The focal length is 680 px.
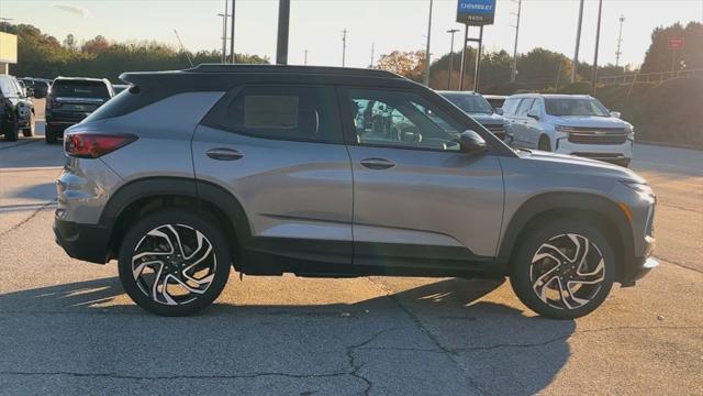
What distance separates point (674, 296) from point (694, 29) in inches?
3235

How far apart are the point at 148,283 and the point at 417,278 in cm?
264

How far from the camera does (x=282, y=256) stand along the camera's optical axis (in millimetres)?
5129

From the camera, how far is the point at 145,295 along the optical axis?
5.17 metres

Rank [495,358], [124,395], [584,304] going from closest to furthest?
1. [124,395]
2. [495,358]
3. [584,304]

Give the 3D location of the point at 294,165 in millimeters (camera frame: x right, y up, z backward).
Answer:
(-419, 240, -5066)

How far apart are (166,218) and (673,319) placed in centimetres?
414

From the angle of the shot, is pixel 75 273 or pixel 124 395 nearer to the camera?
pixel 124 395

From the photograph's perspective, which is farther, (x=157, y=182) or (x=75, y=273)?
(x=75, y=273)

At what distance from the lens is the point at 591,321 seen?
549 centimetres

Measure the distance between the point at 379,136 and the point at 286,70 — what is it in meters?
0.91

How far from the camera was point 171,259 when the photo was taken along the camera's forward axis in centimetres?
518

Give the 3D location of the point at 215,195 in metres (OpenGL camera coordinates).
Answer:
(-1.00, 0.02, -5.05)

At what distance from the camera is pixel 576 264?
17.8 ft

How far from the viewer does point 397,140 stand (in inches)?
207

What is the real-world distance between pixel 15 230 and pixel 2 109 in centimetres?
1236

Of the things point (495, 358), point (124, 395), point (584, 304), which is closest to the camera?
point (124, 395)

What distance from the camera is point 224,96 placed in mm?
5223

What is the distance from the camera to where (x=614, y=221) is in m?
5.34

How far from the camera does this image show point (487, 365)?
447 centimetres

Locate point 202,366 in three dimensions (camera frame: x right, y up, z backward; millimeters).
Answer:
(-932, -1056, -4289)

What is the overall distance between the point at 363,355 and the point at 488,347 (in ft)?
3.03

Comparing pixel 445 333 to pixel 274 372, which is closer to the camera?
pixel 274 372
